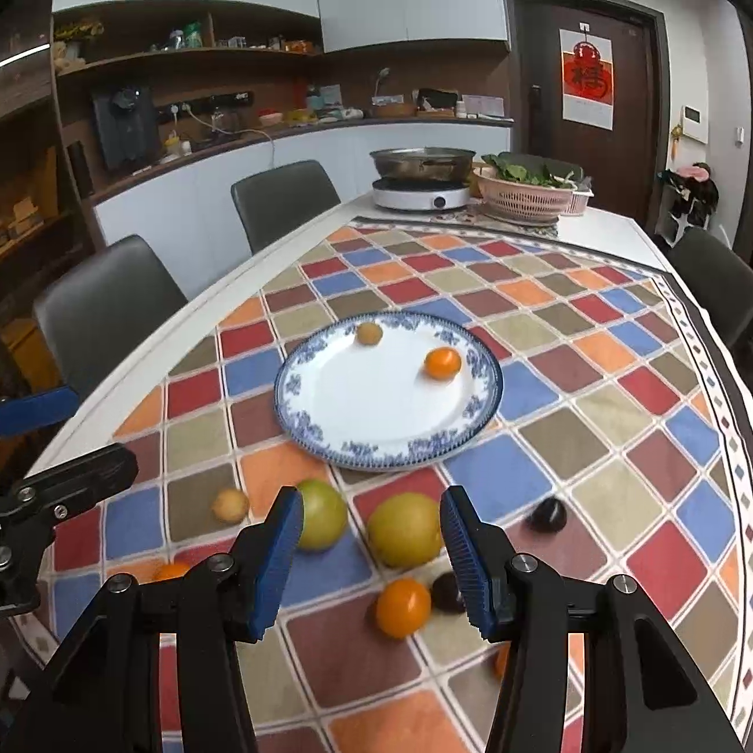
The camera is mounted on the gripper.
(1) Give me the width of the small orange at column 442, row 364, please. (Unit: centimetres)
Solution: My estimate is 3.7 cm.
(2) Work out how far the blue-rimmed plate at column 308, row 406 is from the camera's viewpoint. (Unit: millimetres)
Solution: Estimated at 324 mm.
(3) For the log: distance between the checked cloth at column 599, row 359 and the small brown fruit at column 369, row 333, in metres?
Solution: 0.265 m
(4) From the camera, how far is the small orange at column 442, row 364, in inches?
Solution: The depth is 12.8 in.
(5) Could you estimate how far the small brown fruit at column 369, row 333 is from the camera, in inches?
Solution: Somewhere near 14.9 in.
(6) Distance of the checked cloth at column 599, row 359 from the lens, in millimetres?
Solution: The depth is 348 mm.
